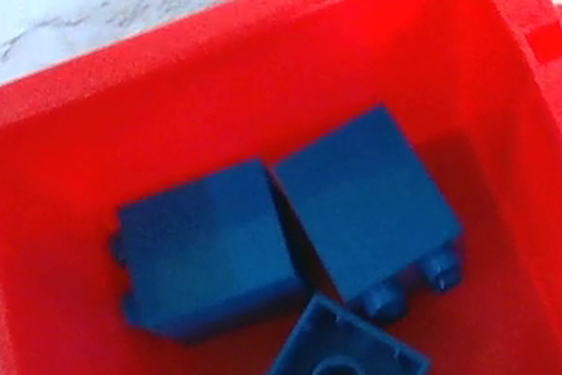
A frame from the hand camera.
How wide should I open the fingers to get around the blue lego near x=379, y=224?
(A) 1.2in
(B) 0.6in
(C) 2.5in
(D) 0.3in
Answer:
A
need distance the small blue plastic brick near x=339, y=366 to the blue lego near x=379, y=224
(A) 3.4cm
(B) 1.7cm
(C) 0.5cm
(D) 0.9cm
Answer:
A
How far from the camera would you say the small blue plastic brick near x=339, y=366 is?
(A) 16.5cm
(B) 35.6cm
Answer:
A
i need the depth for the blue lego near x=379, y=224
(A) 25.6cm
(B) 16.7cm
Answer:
B
